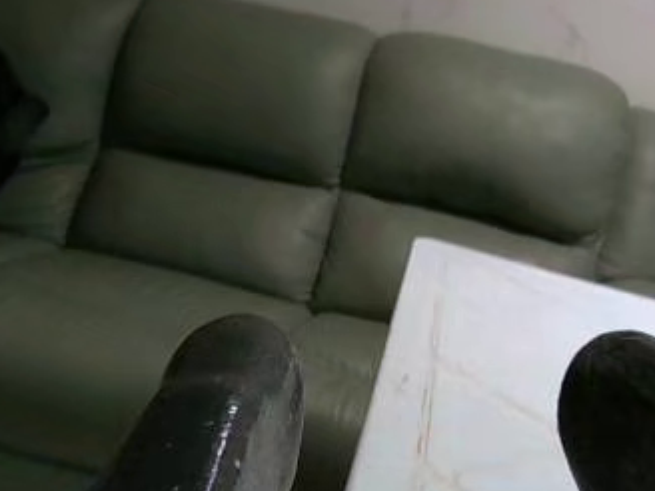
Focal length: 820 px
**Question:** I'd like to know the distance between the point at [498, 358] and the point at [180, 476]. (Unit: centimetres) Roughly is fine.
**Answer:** 54 centimetres

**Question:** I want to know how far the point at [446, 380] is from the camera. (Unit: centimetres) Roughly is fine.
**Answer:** 52 centimetres

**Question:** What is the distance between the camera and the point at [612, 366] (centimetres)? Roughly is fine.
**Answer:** 9 centimetres

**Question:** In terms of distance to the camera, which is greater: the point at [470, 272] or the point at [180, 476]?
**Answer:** the point at [470, 272]

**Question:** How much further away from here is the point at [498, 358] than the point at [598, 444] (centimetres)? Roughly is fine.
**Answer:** 49 centimetres

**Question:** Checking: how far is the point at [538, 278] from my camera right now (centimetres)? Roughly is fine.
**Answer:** 82 centimetres

